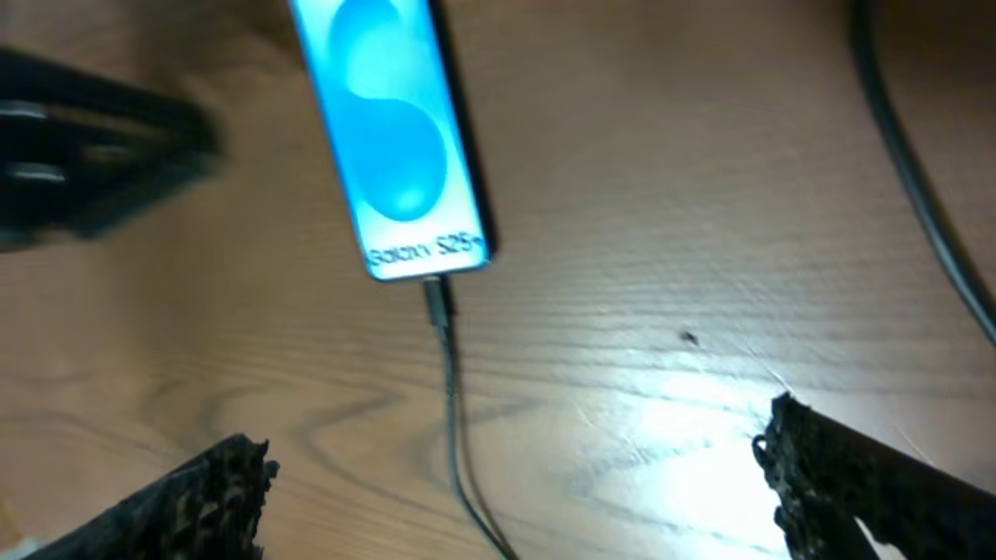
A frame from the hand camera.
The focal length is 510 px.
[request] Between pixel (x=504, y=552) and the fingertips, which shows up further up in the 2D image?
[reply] the fingertips
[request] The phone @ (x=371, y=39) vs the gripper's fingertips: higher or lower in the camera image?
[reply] higher
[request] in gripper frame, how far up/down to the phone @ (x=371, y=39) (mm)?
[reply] up by 75 mm
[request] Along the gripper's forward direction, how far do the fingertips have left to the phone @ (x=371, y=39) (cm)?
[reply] 17.0 cm
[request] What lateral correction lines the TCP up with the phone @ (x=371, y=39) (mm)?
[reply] left by 54 mm
